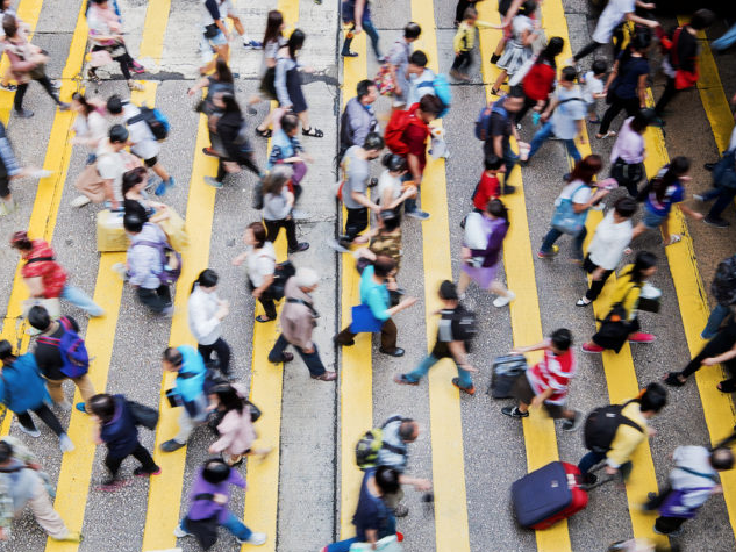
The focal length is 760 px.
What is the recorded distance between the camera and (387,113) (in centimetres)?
1130

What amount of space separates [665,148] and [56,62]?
9.34 meters

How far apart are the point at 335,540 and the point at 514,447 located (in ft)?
7.27

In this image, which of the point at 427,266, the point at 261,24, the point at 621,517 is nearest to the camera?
the point at 621,517

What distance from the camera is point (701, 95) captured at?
11.7 metres

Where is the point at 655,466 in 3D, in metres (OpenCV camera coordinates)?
(3.14, 2.08, 8.40)

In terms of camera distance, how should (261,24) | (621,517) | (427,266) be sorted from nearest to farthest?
(621,517)
(427,266)
(261,24)

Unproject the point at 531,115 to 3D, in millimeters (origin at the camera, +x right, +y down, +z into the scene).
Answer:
(2417, -2370, 11251)

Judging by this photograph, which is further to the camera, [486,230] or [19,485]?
[486,230]

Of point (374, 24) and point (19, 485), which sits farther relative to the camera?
point (374, 24)

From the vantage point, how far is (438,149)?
1061cm

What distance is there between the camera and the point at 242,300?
941cm

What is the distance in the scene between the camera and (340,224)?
10.1 metres

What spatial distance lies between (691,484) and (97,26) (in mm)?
9239

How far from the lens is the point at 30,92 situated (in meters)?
11.4

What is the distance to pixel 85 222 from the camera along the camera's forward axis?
10.1m

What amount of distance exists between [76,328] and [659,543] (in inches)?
245

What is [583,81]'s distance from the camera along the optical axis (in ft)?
37.4

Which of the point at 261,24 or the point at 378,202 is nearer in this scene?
the point at 378,202

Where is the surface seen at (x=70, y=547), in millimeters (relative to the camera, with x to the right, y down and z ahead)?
(-3067, 2803, 7694)

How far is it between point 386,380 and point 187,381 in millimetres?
2496

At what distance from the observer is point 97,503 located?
7941mm

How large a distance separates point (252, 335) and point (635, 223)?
5308mm
